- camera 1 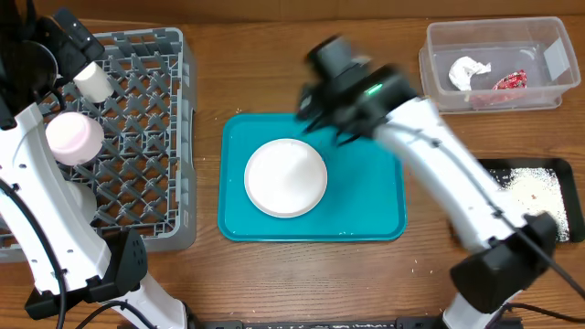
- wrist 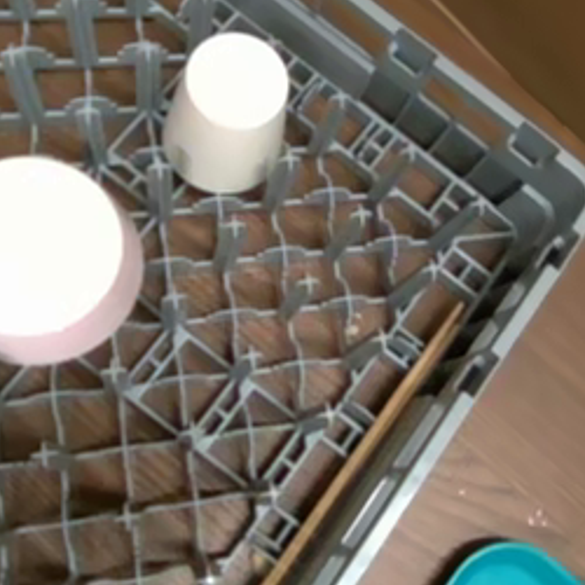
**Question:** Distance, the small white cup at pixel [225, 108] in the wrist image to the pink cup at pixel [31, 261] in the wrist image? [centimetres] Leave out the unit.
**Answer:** 13.2

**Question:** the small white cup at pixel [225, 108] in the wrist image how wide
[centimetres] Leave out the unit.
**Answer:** 6.4

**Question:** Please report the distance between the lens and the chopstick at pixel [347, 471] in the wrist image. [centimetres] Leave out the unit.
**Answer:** 47.9

